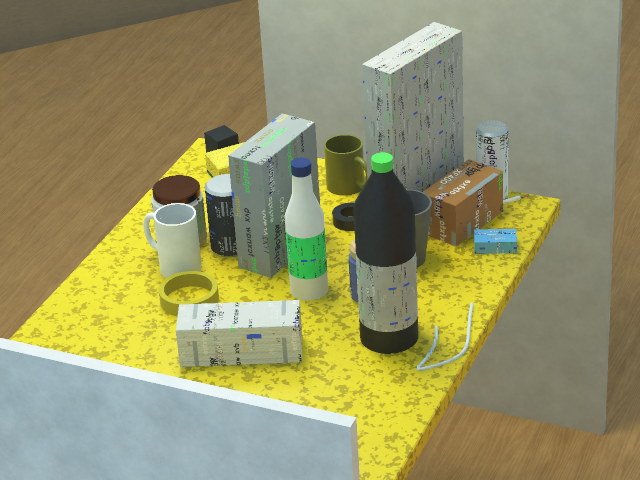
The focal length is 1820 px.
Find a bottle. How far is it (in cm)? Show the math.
Location: (305, 236)
Edges: (286, 230), (324, 228)
Apparent span = √((324 − 286)² + (230 − 228)²) = 38 px
Actual span ≈ 5.8 cm
Depth = focal length × actual span ÷ apparent span = 1820 × 5.8 ÷ 38 = 277.8 cm
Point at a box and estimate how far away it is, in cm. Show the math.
Location: (495, 241)
Edges: (474, 241), (516, 241)
Apparent span = 516 − 474 = 42 px
Actual span ≈ 6.7 cm
Depth = focal length × actual span ÷ apparent span = 1820 × 6.7 ÷ 42 = 290.3 cm
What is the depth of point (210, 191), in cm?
288.8
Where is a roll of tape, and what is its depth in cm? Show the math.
Location: (183, 282)
Edges: (160, 300), (216, 281)
Apparent span = √((216 − 160)² + (300 − 281)²) = 59 px
Actual span ≈ 9.6 cm
Depth = focal length × actual span ÷ apparent span = 1820 × 9.6 ÷ 59 = 296.1 cm
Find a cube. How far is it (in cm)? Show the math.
Location: (220, 138)
Edges: (205, 141), (236, 133)
Apparent span = √((236 − 205)² + (141 − 133)²) = 32 px
Actual span ≈ 5.7 cm
Depth = focal length × actual span ÷ apparent span = 1820 × 5.7 ÷ 32 = 324.2 cm
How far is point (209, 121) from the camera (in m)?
4.852
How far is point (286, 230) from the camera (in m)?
2.784
